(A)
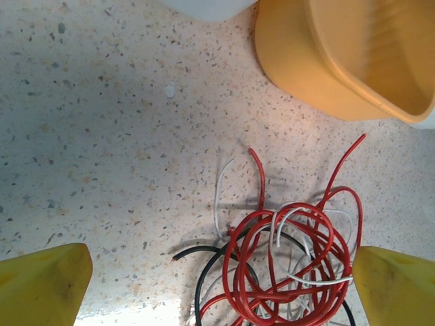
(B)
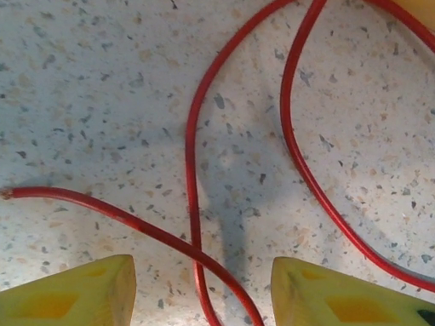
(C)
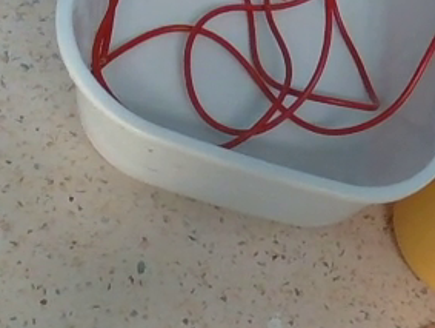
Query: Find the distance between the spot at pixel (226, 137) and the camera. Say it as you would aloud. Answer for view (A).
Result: nineteen centimetres
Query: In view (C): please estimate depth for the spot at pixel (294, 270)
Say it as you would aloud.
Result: twenty-seven centimetres
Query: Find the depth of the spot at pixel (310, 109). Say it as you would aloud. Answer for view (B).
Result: twelve centimetres
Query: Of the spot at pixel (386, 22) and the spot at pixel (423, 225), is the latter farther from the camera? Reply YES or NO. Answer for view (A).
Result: YES
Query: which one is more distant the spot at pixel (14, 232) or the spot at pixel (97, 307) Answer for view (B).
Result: the spot at pixel (14, 232)
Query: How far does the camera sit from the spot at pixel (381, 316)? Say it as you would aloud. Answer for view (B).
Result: seven centimetres
